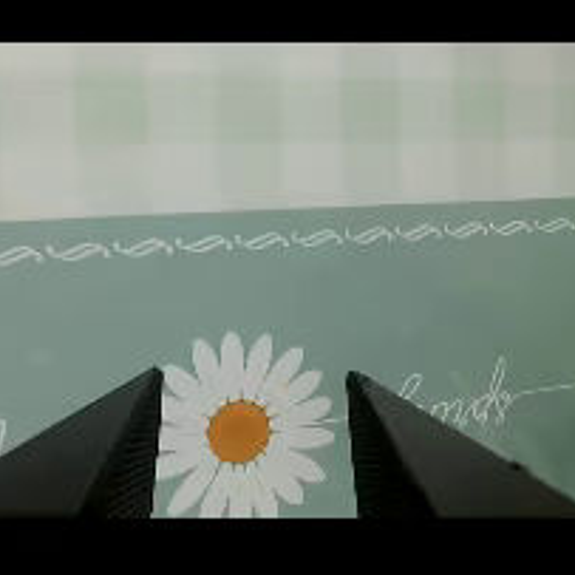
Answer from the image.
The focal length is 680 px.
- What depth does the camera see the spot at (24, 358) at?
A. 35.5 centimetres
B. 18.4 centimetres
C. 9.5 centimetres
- A
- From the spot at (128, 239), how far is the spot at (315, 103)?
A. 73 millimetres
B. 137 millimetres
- B
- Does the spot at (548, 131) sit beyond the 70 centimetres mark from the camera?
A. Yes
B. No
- B
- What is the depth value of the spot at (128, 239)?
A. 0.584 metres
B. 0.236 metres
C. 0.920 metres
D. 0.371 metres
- D
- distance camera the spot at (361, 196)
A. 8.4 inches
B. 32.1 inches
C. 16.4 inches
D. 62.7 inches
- C
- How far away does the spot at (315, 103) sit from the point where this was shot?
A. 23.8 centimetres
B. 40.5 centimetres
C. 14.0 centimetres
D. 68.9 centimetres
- B
